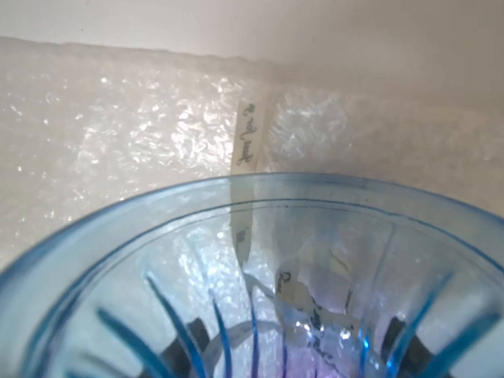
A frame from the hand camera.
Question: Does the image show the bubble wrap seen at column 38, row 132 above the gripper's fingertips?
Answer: yes

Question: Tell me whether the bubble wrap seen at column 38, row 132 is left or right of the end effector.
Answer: left

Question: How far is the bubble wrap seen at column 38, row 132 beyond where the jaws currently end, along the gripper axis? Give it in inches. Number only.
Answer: 2.6

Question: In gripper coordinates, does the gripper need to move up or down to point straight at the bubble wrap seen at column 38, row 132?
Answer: up

